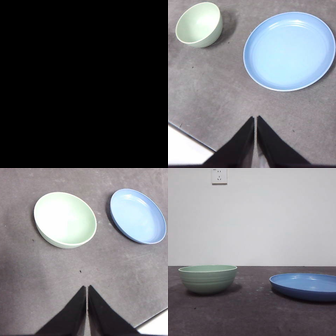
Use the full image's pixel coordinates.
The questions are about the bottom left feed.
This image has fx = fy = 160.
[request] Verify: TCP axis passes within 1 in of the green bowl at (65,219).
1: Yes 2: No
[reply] 2
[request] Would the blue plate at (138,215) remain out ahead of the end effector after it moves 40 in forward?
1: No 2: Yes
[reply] 1
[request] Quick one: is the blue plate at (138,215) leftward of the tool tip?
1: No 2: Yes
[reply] 1
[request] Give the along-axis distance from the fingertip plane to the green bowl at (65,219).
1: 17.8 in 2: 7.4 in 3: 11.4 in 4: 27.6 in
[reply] 3
